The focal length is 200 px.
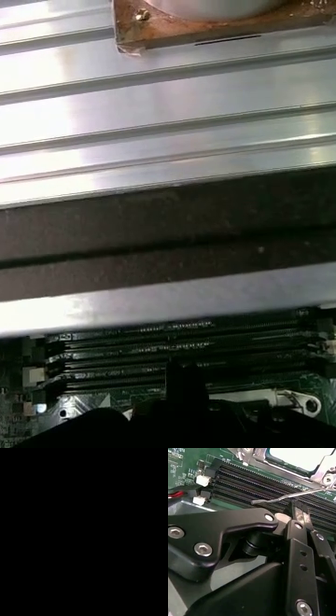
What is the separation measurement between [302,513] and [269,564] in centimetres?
6.7

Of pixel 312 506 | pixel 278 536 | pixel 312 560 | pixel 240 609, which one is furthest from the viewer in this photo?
pixel 312 506

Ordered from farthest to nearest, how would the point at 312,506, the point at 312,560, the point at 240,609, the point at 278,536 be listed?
the point at 312,506 → the point at 278,536 → the point at 312,560 → the point at 240,609

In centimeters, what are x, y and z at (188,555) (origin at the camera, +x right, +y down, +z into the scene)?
(-2.2, 0.8, 7.2)

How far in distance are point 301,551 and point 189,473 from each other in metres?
0.126

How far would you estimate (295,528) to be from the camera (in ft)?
0.376

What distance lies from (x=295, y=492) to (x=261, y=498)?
32 millimetres

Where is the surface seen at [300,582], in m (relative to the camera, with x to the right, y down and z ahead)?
(0.019, 0.019, 0.075)

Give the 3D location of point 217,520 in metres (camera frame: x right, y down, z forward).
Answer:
(-0.015, -0.005, 0.094)

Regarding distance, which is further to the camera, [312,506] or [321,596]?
[312,506]

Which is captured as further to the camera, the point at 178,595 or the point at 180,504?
the point at 180,504

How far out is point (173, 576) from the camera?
0.074 meters

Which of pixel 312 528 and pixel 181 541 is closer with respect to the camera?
pixel 181 541

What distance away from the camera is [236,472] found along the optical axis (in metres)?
0.164

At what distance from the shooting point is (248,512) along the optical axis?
109mm

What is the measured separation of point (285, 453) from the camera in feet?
0.469

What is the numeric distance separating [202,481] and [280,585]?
110mm

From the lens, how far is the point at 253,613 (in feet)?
0.212

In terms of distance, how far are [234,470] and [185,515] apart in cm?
8.7

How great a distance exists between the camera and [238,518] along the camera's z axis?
0.101 meters

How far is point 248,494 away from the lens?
0.178 m

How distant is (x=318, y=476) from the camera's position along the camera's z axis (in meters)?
0.154

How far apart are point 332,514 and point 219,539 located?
13.4 centimetres
